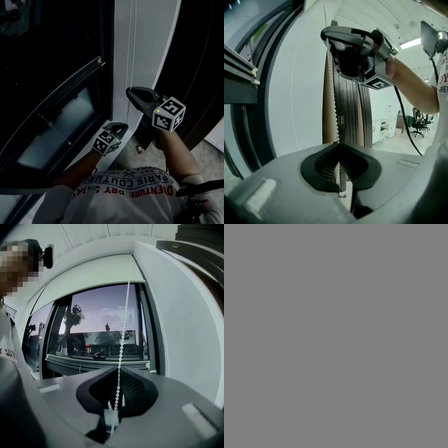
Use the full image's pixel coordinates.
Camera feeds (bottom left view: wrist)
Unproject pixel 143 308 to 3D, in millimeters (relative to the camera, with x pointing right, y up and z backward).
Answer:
(192, 174, -365)

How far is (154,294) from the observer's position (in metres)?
0.317

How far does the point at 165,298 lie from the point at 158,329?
0.515 ft

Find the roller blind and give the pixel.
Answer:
[96,272]

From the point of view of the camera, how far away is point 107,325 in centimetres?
52.0

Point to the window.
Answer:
[101,324]

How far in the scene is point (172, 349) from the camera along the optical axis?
202 millimetres

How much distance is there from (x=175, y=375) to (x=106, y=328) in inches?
19.50

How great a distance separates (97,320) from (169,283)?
52.7 centimetres

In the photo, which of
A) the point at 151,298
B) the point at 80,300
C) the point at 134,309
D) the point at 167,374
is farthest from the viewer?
the point at 80,300

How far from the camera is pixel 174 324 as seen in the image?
0.187 metres

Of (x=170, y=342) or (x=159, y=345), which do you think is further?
(x=159, y=345)

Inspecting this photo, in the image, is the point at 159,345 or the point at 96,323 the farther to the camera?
the point at 96,323

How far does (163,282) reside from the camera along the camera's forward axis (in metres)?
0.194

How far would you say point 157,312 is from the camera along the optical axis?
12.12 inches

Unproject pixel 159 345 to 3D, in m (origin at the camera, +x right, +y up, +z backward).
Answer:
(0.226, -0.047, -0.268)

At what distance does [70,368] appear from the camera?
38.5cm

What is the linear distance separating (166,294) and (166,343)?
0.226 m

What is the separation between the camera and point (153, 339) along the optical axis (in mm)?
305
